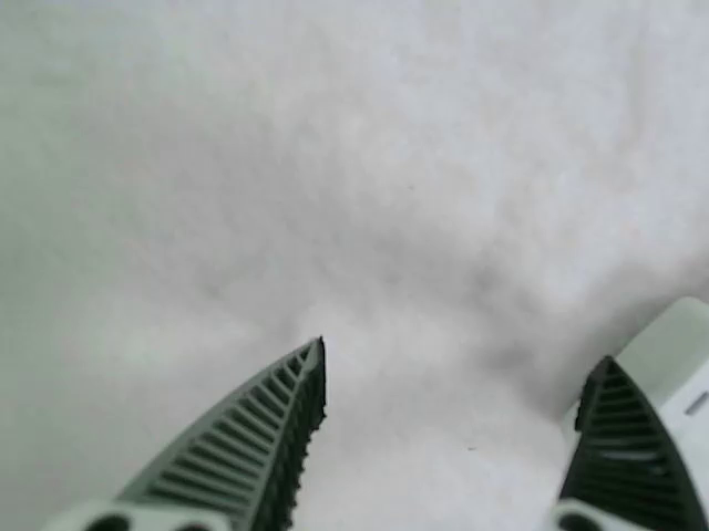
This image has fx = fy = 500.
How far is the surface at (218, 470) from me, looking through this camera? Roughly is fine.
0.08 m
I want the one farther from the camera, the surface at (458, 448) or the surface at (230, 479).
the surface at (458, 448)
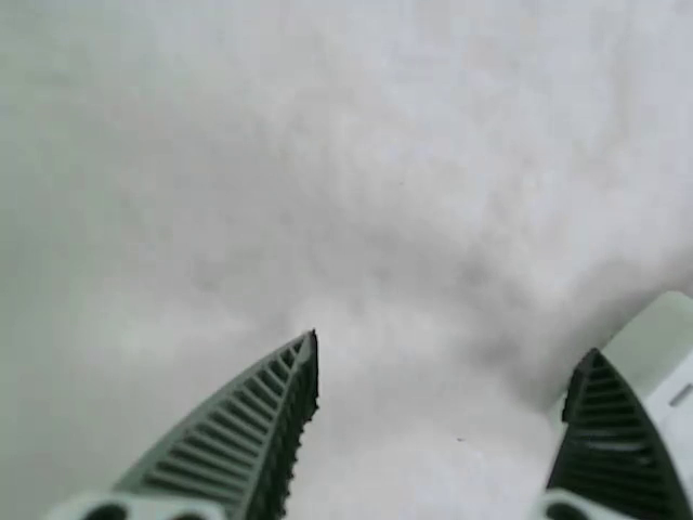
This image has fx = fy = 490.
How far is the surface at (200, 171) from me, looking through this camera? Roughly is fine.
0.12 m
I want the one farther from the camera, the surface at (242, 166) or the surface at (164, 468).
the surface at (242, 166)
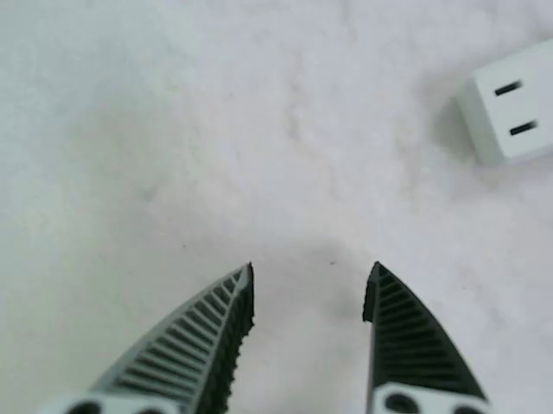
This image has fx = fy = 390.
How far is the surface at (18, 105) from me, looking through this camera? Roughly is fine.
0.18 m
